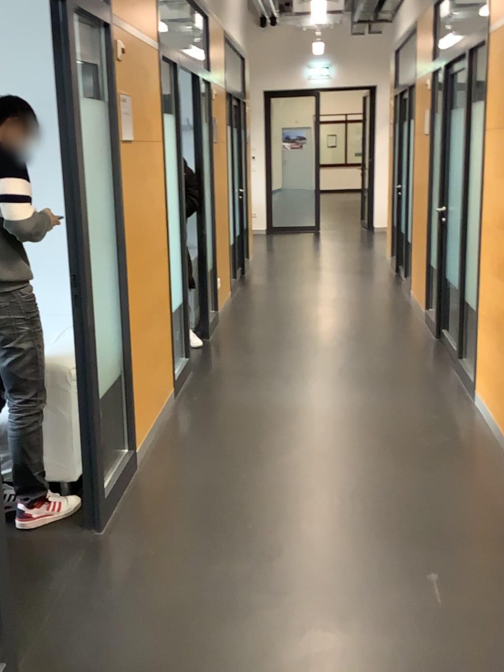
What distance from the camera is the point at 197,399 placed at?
4.90 m

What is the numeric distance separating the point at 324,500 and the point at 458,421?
1278mm

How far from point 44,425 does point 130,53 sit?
1.77 metres

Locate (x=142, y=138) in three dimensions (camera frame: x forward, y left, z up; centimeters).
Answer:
(381, 54, 96)

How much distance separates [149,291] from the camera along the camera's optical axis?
13.0 ft

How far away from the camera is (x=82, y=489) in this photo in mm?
3406

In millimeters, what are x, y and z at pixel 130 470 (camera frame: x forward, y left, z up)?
(3827, 585, -645)

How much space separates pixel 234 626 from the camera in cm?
261

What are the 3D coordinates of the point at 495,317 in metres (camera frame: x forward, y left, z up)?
(3.84, -1.17, 0.09)

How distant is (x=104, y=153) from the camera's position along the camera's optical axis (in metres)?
3.15

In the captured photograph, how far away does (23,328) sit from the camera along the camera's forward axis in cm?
309

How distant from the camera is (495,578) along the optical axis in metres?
2.89

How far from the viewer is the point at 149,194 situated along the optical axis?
3.89 m

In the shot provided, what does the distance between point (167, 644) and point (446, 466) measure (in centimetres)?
183

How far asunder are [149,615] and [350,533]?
3.02 feet

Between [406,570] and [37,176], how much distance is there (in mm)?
2047

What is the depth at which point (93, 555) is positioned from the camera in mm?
3055
